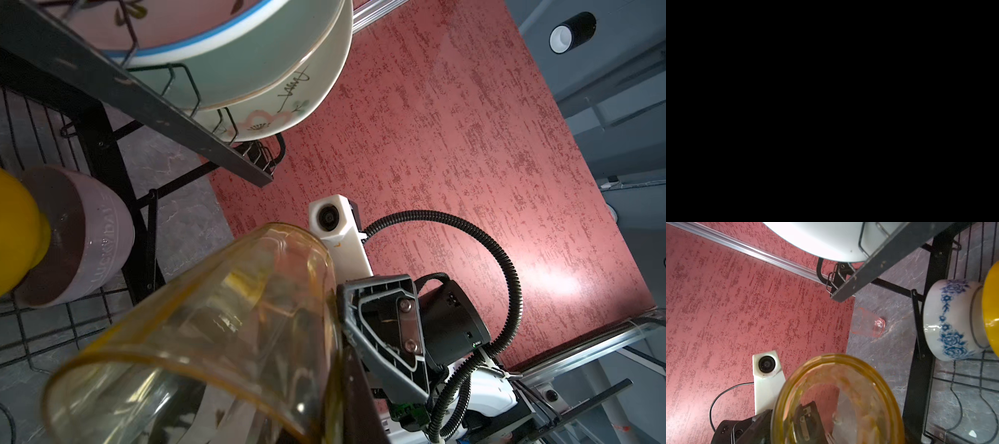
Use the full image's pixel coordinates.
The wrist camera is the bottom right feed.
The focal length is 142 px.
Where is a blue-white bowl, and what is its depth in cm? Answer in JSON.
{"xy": [949, 319], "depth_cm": 17.6}
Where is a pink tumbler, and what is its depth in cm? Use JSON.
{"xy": [868, 324], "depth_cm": 44.8}
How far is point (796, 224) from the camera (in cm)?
10.4
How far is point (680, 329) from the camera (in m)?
0.57
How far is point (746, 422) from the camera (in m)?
0.22
